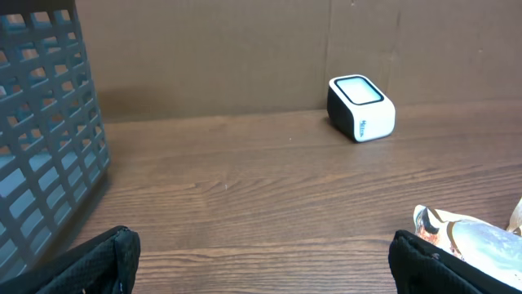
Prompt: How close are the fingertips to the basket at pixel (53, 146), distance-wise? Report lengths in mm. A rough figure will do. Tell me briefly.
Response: Roughly 273 mm.

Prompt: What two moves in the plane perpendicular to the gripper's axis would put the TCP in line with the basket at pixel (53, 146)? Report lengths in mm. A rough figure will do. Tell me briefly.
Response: Move 211 mm left and 44 mm down.

